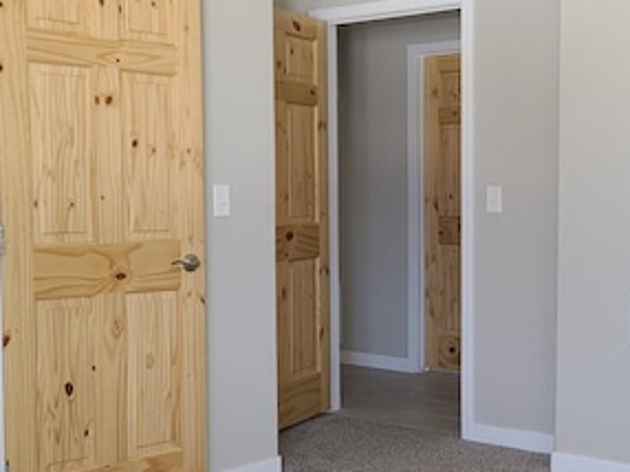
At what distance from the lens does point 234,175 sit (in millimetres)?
3927

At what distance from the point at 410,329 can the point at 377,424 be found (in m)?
1.61

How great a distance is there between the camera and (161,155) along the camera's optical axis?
3631 millimetres

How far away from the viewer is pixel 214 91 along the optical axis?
12.6 ft

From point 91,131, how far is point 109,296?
0.56m

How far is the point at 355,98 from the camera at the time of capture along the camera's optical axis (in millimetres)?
6739

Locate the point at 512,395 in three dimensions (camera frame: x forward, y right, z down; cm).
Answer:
(447, 91, 74)

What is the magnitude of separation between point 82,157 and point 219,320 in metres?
0.85

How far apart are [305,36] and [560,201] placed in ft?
5.53

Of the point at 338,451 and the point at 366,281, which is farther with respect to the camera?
the point at 366,281

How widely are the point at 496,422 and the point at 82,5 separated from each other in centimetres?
254

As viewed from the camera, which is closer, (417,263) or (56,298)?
(56,298)

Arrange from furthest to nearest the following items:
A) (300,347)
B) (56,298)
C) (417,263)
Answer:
(417,263)
(300,347)
(56,298)

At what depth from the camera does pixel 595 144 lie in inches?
153

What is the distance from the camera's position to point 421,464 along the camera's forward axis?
13.8 feet

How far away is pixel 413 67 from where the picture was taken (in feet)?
21.2

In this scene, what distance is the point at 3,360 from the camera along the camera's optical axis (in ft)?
10.6

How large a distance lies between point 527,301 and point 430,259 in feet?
6.78

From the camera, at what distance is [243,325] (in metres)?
3.98

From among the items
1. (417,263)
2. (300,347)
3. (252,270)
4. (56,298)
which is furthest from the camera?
(417,263)

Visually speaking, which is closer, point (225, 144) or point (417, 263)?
point (225, 144)

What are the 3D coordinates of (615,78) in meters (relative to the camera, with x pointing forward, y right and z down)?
(3.83, 1.19, -0.63)

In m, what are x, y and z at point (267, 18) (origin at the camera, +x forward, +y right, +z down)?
(4.07, -0.18, -0.87)
